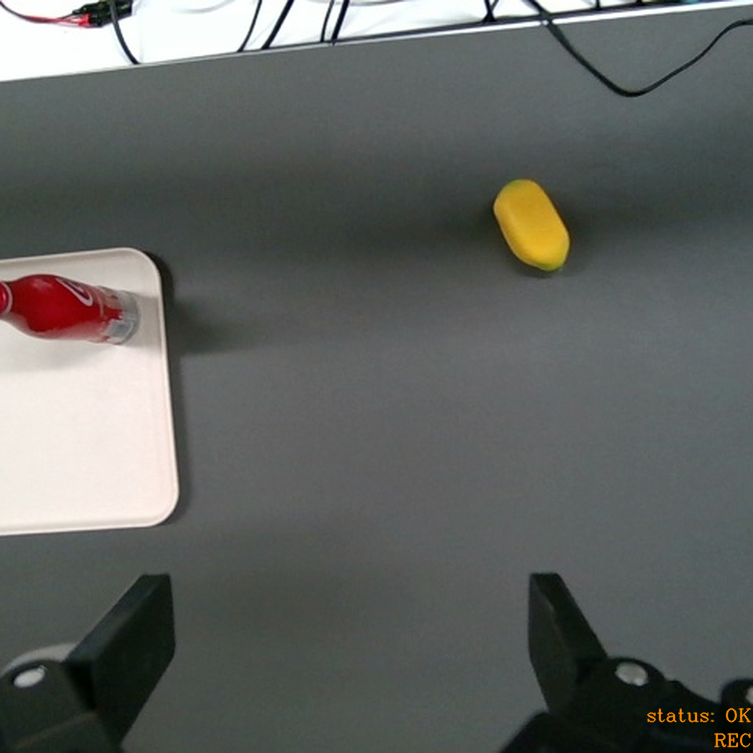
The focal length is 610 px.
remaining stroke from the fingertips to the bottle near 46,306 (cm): 30.8
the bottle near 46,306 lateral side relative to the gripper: left
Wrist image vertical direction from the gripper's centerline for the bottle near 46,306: up
